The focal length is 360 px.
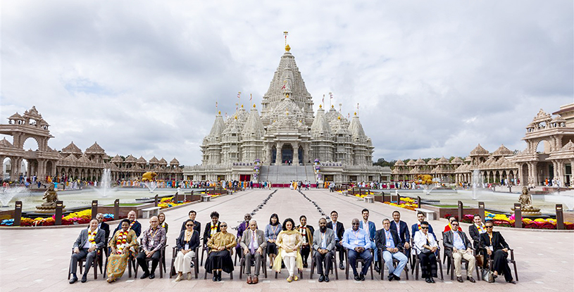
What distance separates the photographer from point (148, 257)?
8.59 meters

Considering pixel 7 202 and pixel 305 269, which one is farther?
pixel 7 202

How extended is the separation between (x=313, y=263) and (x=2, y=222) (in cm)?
1489

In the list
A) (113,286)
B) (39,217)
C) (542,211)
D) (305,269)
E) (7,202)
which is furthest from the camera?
(7,202)

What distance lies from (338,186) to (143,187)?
31.3 metres

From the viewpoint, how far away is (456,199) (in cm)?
3484

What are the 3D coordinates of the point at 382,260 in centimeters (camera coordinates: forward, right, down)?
(880, 234, 282)

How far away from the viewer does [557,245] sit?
483 inches

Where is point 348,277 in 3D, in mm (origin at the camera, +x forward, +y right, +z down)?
(8578, 1486, 3157)

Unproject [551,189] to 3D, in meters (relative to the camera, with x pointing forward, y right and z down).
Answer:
(44.22, 32.73, 5.40)

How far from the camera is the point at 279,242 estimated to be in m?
8.81

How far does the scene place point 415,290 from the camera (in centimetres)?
762

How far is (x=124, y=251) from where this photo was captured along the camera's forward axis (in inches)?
336

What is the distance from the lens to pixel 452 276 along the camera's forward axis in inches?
335

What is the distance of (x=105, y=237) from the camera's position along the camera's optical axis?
8.96m

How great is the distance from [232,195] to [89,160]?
174ft

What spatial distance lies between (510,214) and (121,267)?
18.7 m

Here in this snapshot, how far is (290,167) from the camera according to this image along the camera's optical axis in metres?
66.6

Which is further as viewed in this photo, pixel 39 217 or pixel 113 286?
pixel 39 217

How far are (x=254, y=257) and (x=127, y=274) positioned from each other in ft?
10.5

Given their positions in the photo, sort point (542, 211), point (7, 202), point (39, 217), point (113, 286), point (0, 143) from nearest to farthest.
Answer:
1. point (113, 286)
2. point (39, 217)
3. point (542, 211)
4. point (7, 202)
5. point (0, 143)

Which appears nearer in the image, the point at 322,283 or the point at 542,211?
the point at 322,283

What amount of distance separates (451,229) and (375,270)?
7.19 ft
